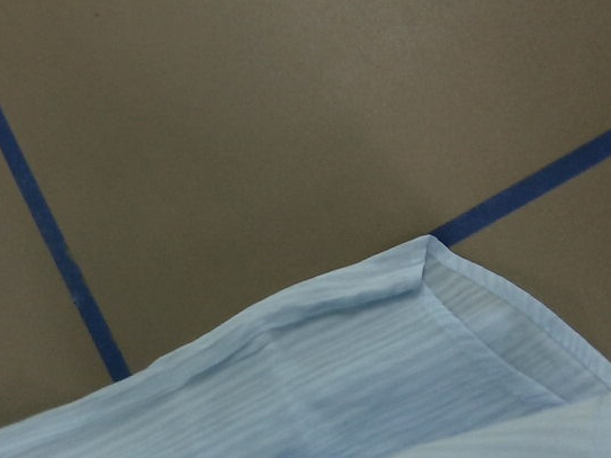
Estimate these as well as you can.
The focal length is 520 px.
what is distance of the spot at (251,191) to the camera
No need to be exact. Tell me briefly. -> 24 centimeters.
Looking at this photo, what's the depth of the spot at (68,395)? No need to be exact. Tell me briefly. -> It's 24 centimeters away.
Find the depth of the spot at (107,293). No need to be exact. Tell me briefly. -> 25 centimeters.
